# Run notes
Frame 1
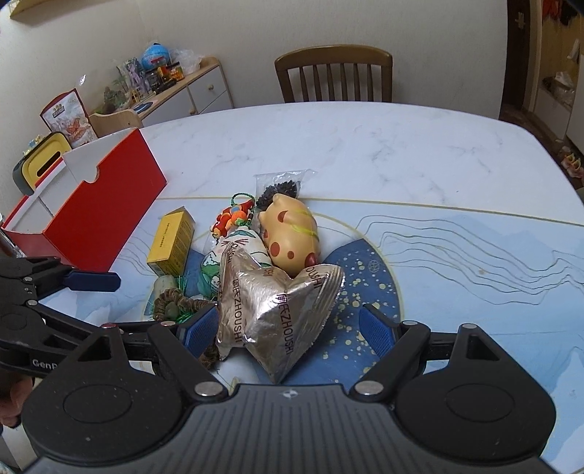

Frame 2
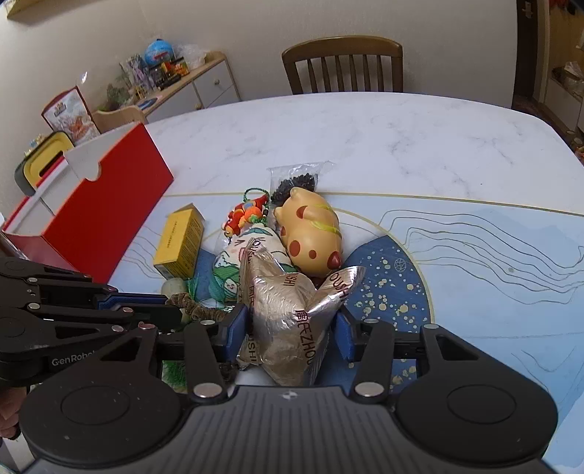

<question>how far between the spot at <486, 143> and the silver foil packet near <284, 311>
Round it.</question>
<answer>It's about 36 cm.</answer>
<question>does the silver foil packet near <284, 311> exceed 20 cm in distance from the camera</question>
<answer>No.</answer>
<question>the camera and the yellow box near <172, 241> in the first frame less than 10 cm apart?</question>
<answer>No.</answer>
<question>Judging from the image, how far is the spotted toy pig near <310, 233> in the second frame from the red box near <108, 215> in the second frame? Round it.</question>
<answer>I get 25 cm.</answer>
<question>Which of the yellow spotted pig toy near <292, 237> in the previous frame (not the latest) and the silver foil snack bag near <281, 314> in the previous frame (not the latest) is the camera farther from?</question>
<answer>I'd go with the yellow spotted pig toy.</answer>
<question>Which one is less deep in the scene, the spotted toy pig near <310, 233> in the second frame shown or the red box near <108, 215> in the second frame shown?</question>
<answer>The spotted toy pig is closer.</answer>
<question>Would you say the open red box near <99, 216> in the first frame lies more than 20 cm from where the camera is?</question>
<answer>Yes.</answer>
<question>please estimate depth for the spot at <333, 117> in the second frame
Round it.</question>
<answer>Its depth is about 41 cm.</answer>
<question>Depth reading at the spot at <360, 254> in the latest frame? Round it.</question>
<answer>Roughly 23 cm from the viewpoint.</answer>
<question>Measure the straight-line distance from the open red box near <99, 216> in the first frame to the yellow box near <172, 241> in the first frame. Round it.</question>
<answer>Close to 12 cm.</answer>
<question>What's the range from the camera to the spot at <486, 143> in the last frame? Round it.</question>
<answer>Depth: 30 cm.</answer>
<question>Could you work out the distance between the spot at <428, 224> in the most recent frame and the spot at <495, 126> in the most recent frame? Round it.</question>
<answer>About 27 cm apart.</answer>
